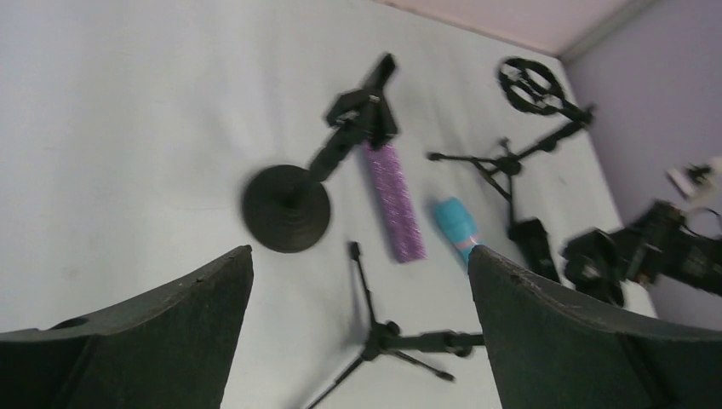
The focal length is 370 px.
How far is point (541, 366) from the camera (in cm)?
8.7
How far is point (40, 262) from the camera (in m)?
0.324
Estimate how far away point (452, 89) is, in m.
0.673
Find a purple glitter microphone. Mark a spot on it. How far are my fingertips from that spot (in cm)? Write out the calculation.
Where the fingertips would meet: at (359, 252), depth ~ 14.9 cm
Purple glitter microphone: at (384, 165), depth ~ 49.5 cm
Ahead = object depth - fingertip depth = 49.5 - 14.9 = 34.6 cm
Right of the fingertips ~ 2.9 cm
Down from the fingertips ~ -7.2 cm
Total distance = sqrt(ahead**2 + right**2 + down**2) = sqrt(34.6**2 + 2.9**2 + (-7.2)**2) = 35.5 cm
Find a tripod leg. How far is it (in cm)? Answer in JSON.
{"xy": [444, 375], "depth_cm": 46.4}
